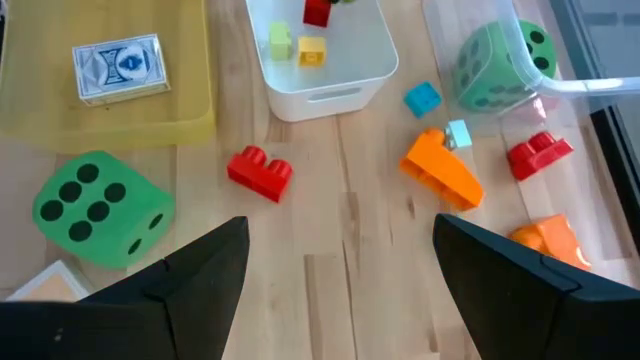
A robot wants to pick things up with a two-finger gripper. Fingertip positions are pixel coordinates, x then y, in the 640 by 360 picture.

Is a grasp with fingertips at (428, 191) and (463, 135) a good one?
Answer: No

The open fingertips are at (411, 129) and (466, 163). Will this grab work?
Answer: Yes

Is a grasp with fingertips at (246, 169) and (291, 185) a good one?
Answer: No

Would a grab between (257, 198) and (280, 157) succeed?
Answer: Yes

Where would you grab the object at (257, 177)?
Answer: [[248, 198], [275, 151]]

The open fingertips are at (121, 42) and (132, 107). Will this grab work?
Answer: Yes

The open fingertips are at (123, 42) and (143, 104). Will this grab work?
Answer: Yes

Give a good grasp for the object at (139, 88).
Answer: [[148, 104], [165, 38]]

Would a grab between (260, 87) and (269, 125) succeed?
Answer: No

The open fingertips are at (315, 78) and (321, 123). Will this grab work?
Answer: Yes

